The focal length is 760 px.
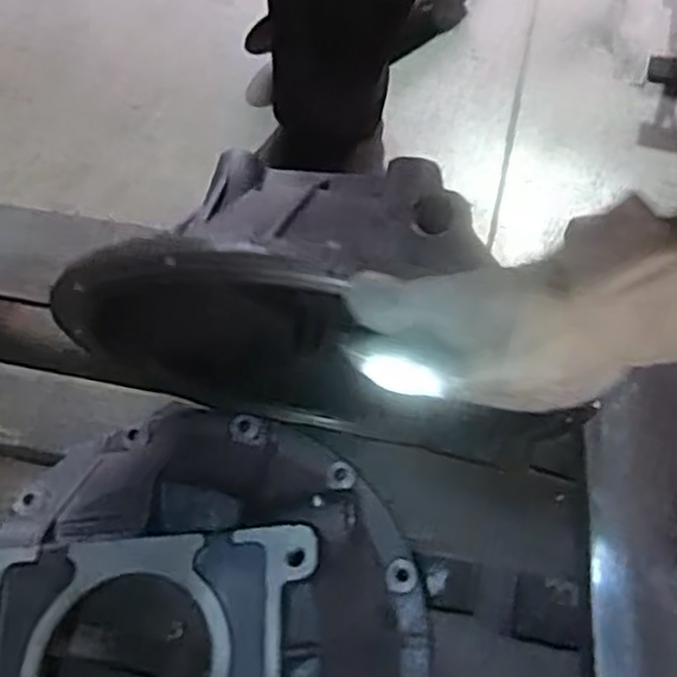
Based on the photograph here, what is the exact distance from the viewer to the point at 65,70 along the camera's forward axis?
1.023 m

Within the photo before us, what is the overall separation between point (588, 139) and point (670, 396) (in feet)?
1.284

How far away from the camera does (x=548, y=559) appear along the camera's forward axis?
0.680 m

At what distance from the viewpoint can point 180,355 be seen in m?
0.711

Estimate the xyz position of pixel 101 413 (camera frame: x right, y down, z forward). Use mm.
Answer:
(-213, 64, 752)

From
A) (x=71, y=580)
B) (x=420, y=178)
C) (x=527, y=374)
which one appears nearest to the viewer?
(x=527, y=374)

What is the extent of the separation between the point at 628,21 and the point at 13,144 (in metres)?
0.821

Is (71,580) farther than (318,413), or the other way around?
(318,413)

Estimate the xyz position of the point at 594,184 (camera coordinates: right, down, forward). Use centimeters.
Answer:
(31.3, -18.9, 88.0)

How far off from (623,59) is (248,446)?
0.693 m

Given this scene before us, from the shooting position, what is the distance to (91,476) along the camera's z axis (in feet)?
2.283

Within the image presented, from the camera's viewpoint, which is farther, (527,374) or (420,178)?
(420,178)

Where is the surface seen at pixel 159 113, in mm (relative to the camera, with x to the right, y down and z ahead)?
(-225, -294, 991)

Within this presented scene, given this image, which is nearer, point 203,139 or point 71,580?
point 71,580

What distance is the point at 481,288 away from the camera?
0.384 meters

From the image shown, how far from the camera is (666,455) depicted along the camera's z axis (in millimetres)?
642

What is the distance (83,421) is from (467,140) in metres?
0.536

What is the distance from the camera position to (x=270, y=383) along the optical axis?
0.735 m

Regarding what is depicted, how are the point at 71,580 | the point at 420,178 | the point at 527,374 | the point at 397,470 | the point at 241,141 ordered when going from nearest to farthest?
the point at 527,374
the point at 420,178
the point at 71,580
the point at 397,470
the point at 241,141

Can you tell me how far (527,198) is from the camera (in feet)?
2.891

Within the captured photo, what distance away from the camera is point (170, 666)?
0.727 metres

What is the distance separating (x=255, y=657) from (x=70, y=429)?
1.002 feet
